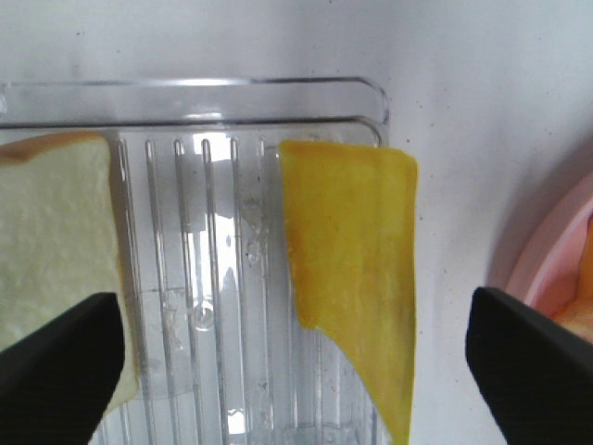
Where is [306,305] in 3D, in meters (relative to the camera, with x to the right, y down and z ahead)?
(0.005, 0.044, 0.194)

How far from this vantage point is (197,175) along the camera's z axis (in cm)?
18.5

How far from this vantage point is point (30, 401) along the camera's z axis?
0.079 metres

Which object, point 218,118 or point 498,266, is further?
point 498,266

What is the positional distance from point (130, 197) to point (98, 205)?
0.022 meters

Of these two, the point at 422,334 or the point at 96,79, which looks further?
the point at 422,334

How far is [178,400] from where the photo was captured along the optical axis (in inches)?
8.13

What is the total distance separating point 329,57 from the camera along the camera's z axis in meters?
0.178

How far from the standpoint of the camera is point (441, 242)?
0.653ft

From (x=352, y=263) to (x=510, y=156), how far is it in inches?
3.64

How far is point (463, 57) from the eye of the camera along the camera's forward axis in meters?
0.182

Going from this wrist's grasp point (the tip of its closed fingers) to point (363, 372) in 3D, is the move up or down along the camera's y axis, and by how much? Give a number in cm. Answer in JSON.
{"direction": "down", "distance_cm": 2.6}

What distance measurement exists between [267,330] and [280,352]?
0.041 feet

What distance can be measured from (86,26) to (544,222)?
7.60 inches

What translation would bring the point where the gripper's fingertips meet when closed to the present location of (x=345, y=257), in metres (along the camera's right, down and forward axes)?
(0.017, -0.013, 0.032)

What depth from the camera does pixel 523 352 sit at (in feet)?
0.310

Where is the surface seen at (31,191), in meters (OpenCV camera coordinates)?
(-0.077, -0.003, 0.136)

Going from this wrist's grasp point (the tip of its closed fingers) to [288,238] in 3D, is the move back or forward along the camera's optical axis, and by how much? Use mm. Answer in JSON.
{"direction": "forward", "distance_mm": 70}

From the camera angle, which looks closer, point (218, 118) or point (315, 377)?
point (218, 118)

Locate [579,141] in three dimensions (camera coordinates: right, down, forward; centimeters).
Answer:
(11.9, -2.5, 19.3)

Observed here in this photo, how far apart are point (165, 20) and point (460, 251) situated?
15.3 cm

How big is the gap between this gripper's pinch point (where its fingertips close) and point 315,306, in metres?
0.069

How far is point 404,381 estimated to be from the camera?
5.05 inches

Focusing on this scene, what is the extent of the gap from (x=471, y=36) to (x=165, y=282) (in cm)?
15.9

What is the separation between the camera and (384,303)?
129mm
